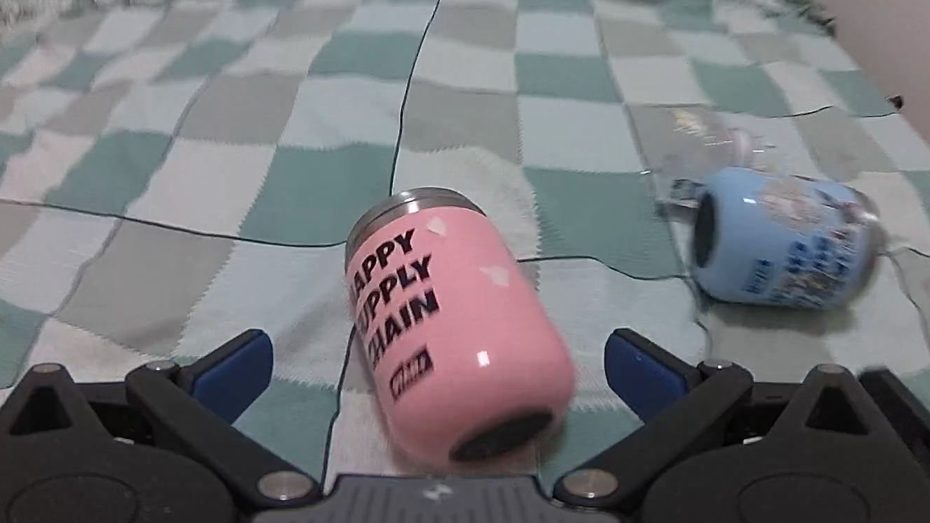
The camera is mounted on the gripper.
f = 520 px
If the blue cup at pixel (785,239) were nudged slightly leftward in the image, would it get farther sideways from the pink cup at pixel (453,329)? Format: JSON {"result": "no"}
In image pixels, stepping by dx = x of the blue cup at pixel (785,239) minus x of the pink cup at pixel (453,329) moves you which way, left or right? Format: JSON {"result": "right"}
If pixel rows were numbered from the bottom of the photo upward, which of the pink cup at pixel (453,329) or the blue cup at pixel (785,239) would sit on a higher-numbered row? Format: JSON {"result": "the blue cup"}
